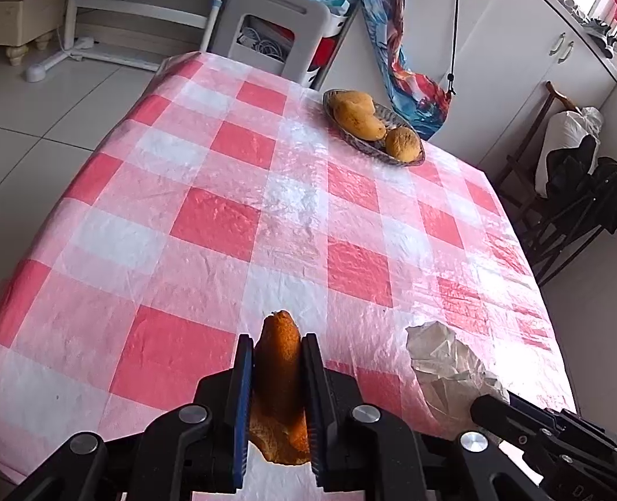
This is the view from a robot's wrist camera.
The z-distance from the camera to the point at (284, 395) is 10 cm.
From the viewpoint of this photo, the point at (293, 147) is 35 cm away.
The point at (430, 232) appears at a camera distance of 35 cm.
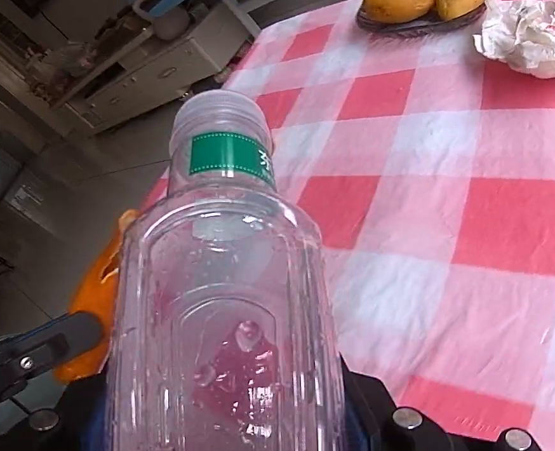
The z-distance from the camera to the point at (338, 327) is 18 cm.
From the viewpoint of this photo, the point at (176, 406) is 7 cm away.
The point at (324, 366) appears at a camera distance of 8 cm.
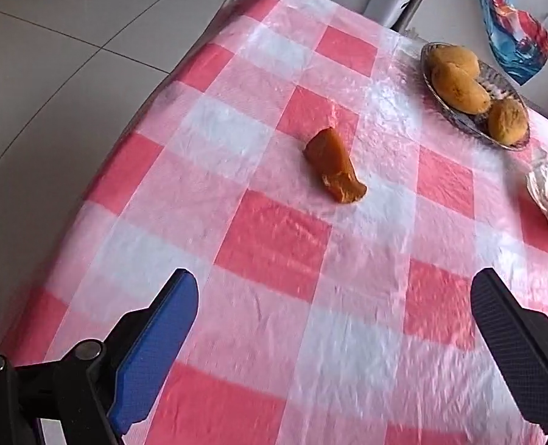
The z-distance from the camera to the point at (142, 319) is 9 cm.
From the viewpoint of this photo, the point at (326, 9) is 35 cm away.
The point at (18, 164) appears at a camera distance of 63 cm.
